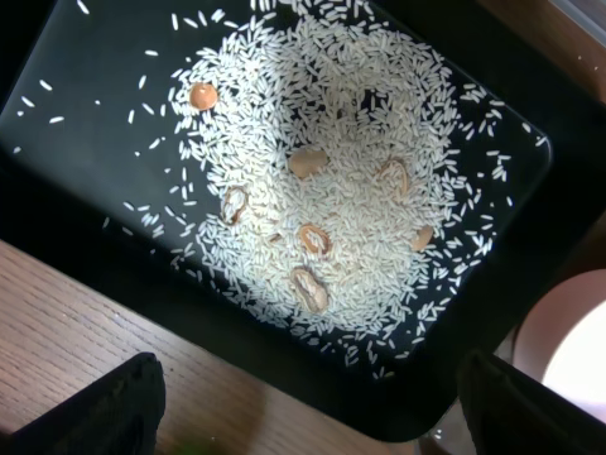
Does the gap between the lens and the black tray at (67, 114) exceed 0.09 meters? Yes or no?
yes
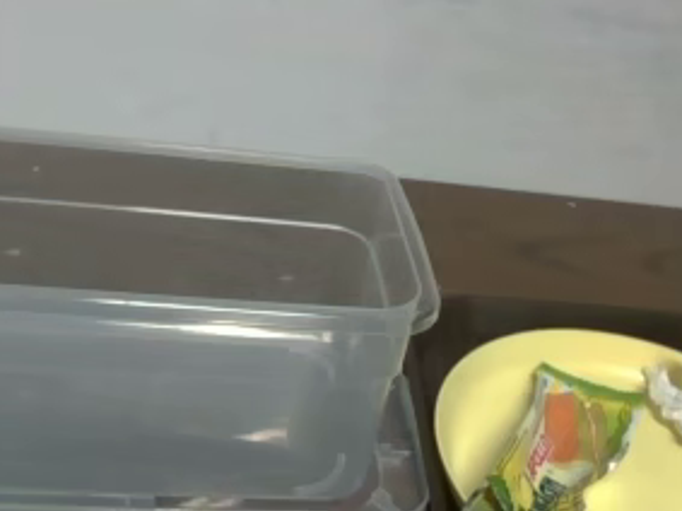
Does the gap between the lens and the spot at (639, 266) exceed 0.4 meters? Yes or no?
yes
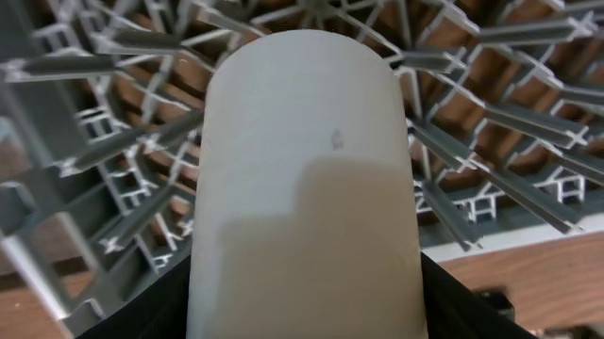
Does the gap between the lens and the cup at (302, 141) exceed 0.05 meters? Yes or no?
yes
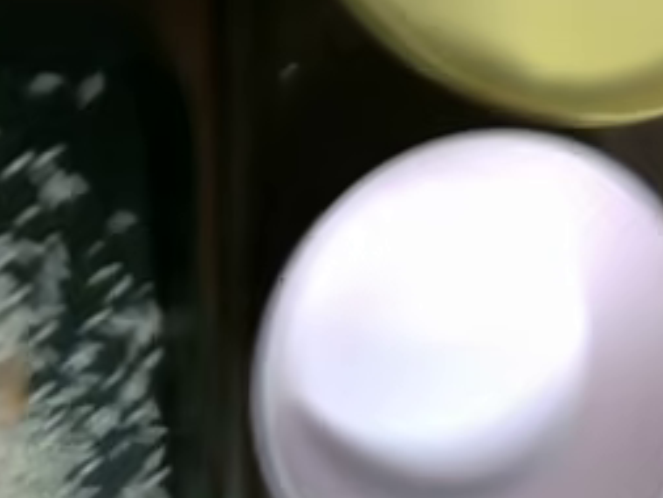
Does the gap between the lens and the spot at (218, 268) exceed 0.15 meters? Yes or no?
yes
